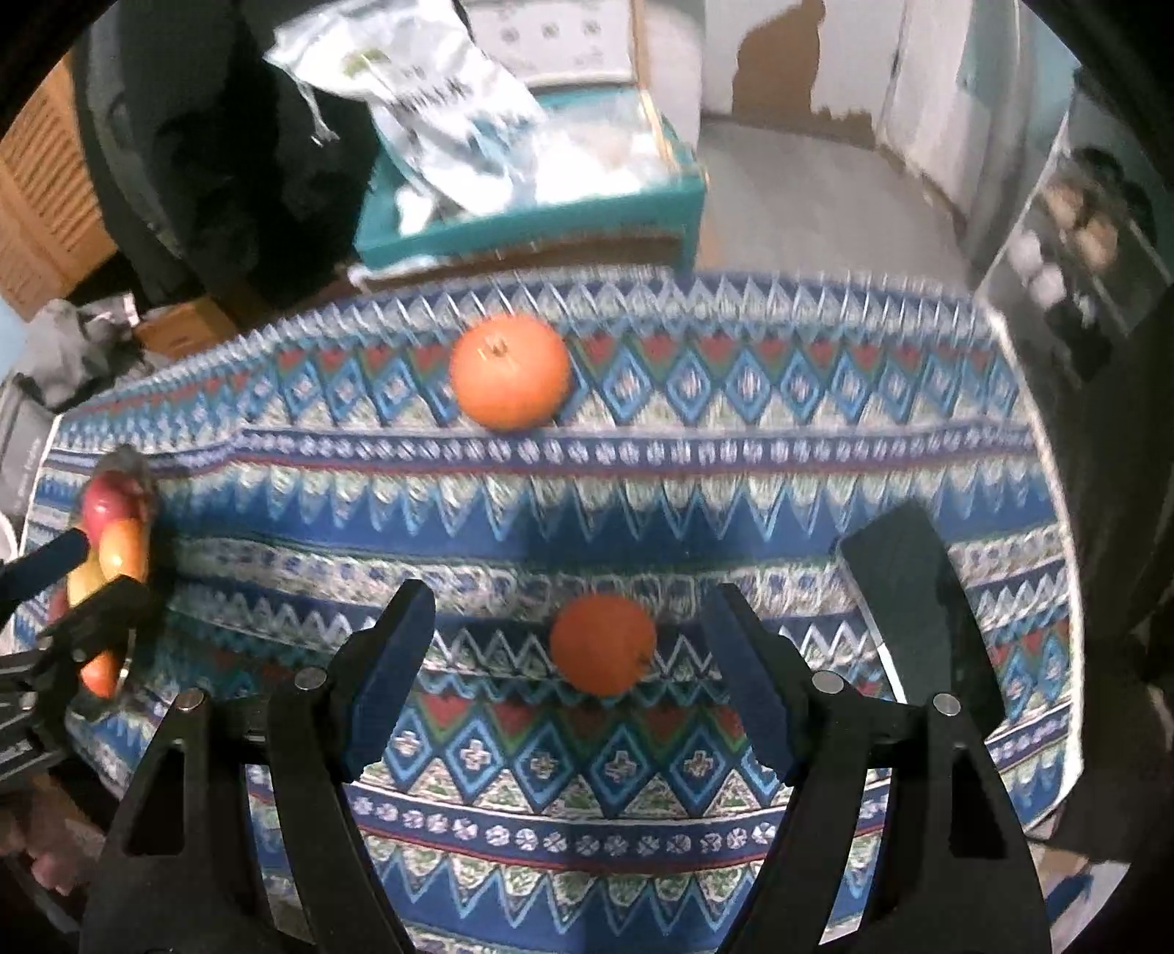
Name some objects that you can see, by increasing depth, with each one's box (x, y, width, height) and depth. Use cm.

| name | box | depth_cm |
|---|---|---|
| orange fruit | [550, 594, 106, 102] | 17.4 |
| black smartphone | [836, 501, 170, 237] | 19.1 |
| orange fruit | [449, 314, 123, 118] | 21.5 |
| white plastic bag | [514, 89, 164, 116] | 36.2 |
| teal plastic bin | [354, 90, 353, 181] | 37.4 |

